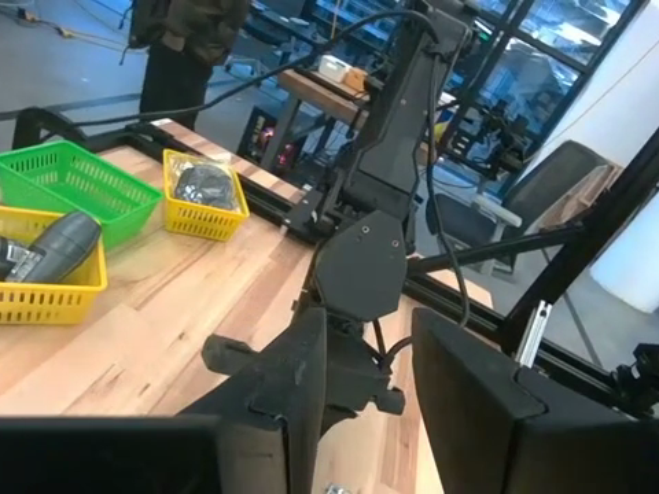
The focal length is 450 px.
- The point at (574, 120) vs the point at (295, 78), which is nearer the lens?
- the point at (295, 78)
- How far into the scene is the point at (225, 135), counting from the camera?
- about 3.23 metres
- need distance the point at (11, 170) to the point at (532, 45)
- about 4.50 metres
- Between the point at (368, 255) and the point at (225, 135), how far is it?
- about 3.12 metres
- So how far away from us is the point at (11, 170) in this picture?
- about 0.48 metres
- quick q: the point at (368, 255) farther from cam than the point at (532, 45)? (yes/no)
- no
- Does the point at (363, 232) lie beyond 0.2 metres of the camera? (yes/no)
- yes
